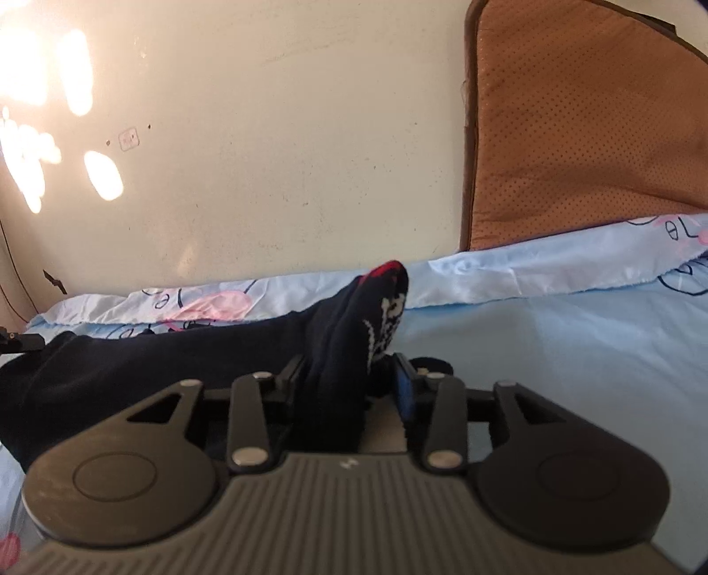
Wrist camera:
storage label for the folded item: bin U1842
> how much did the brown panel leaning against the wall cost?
can't tell from the photo
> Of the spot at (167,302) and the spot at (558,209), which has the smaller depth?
the spot at (558,209)
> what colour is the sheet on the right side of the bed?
light blue
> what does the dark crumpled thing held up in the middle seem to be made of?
some kind of fabric
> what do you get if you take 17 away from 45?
taking 17 away from 45 leaves 28.
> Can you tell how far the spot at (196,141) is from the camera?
30.0 cm
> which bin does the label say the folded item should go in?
bin U1842
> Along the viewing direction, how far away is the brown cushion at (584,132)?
21.5 cm
